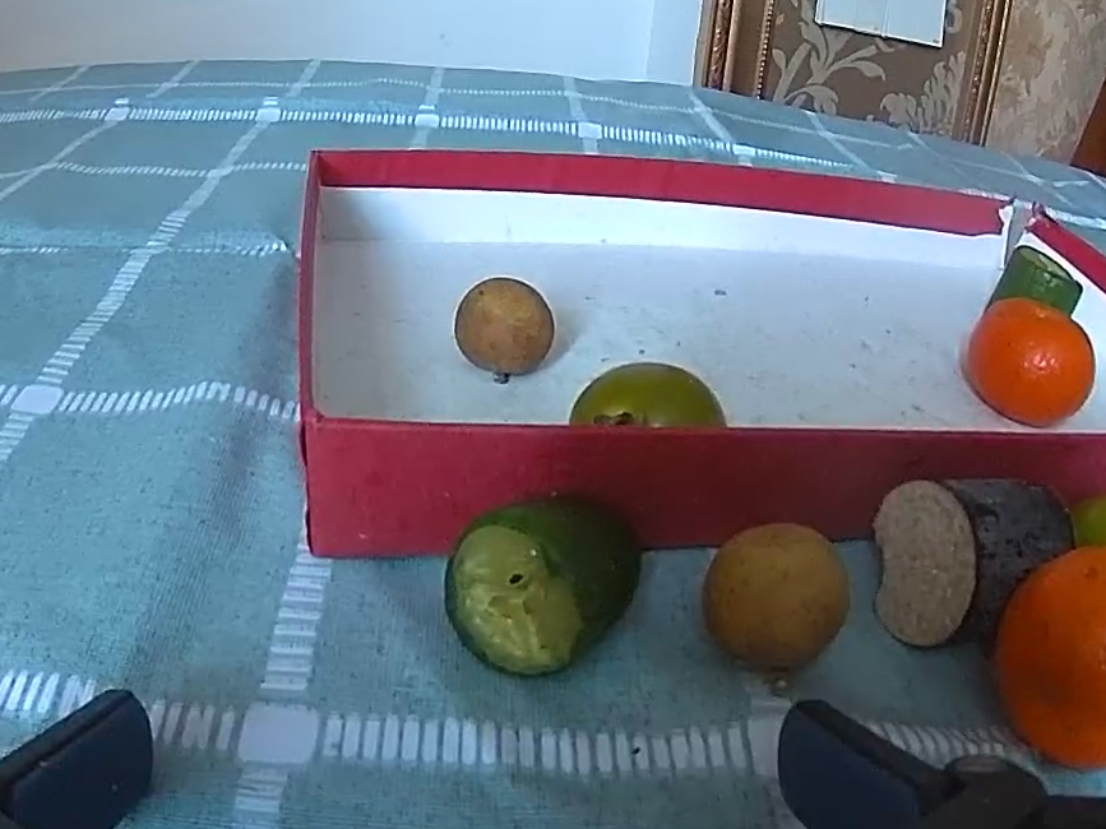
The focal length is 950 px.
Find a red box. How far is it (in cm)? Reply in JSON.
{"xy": [822, 304], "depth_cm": 32.6}
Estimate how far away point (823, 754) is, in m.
0.123
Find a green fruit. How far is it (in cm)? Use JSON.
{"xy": [545, 574], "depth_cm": 16.3}
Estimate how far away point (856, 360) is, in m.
0.292
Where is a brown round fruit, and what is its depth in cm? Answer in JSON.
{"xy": [772, 580], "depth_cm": 16.7}
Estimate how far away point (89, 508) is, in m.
0.207
